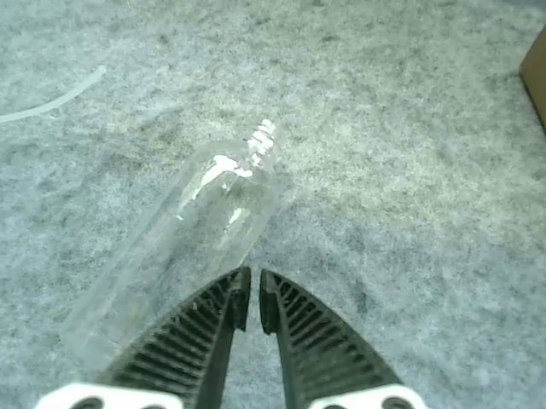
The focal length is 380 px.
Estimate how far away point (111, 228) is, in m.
0.181
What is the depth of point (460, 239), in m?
0.168
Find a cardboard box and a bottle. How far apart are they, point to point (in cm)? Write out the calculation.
Cardboard box: at (533, 66), depth ≈ 18.5 cm
Bottle: at (200, 230), depth ≈ 17.8 cm
Gap across the image ≈ 17.7 cm
Depth gap = 18.5 - 17.8 = 0.7 cm
Total distance = sqrt(gap across the image^2 + depth gap^2) = sqrt(17.7^2 + 0.7^2) = 17.7 cm
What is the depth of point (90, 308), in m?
0.168
